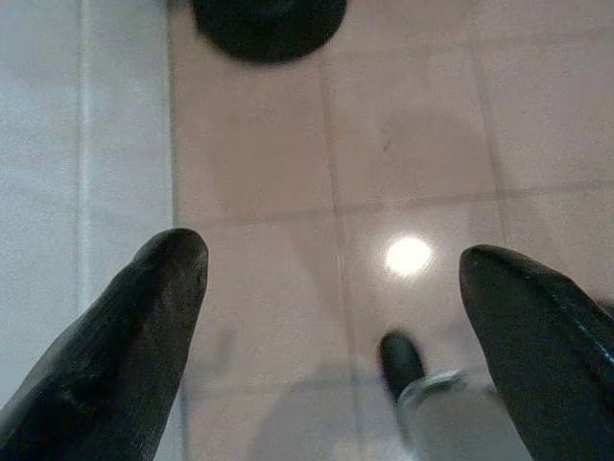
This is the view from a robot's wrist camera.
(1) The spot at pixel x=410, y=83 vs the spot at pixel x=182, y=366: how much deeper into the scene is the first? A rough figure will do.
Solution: 61 cm
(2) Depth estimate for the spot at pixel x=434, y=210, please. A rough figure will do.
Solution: 66 cm
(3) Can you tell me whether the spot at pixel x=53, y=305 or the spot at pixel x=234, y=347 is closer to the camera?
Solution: the spot at pixel x=53, y=305
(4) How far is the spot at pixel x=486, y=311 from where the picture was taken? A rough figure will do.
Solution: 9 cm
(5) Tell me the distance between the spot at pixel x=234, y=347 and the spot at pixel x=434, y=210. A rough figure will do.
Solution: 41 cm
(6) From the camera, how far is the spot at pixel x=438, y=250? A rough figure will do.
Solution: 65 cm
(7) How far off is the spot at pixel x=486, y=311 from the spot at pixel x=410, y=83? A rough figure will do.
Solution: 68 cm
